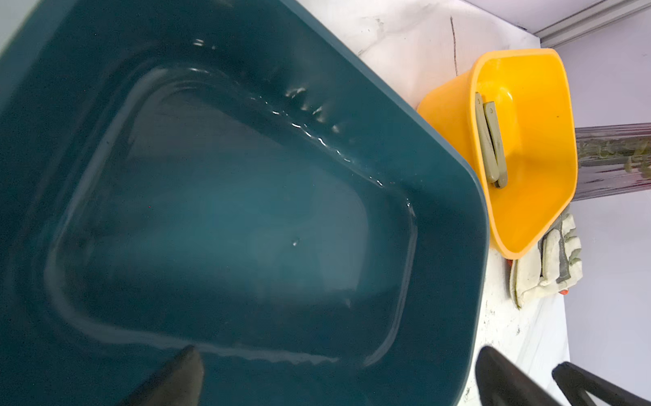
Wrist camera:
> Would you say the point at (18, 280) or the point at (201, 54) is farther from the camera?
The point at (201, 54).
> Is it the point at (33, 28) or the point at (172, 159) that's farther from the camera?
The point at (172, 159).
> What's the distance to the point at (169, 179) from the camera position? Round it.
15 cm.
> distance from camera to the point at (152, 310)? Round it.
14 cm.
